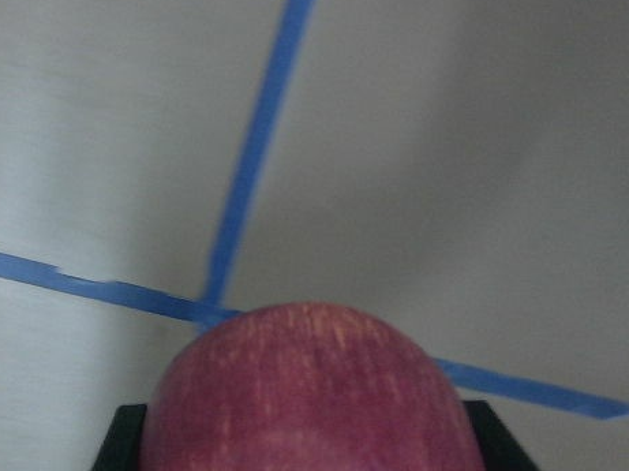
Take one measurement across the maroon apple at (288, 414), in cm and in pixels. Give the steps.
Physical span ≈ 6.6 cm
Endpoints: (148, 414), (465, 414)
Apparent span = 465 - 148 = 317 px
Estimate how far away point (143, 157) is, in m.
0.246
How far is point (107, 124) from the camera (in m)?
0.243
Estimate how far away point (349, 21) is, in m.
0.236
